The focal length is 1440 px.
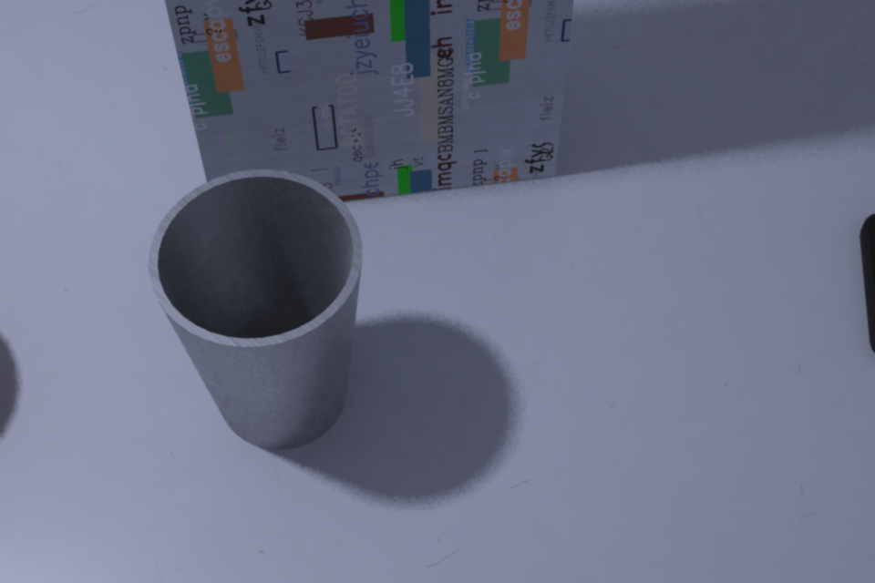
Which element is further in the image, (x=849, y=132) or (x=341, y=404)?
(x=849, y=132)

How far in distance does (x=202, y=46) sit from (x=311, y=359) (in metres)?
0.121

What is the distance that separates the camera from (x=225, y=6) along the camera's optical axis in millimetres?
489

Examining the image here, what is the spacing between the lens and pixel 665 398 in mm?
542

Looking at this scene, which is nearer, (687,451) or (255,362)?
(255,362)

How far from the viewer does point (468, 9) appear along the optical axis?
50.7cm

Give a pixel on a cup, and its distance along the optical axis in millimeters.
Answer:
[262, 286], 527 millimeters

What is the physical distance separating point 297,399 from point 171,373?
78 millimetres

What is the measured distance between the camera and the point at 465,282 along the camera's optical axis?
22.46 inches

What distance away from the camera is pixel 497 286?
0.570 m

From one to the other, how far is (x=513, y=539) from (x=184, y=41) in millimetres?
210

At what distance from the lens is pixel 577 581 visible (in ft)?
1.651

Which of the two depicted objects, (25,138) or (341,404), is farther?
(25,138)

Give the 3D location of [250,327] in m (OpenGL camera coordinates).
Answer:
(-0.071, -0.014, -0.541)

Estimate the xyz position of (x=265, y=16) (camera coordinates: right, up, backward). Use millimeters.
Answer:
(-59, 95, -496)

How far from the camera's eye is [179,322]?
0.452 m

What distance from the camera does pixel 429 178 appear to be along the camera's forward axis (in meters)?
0.587

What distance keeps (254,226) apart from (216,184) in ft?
0.087
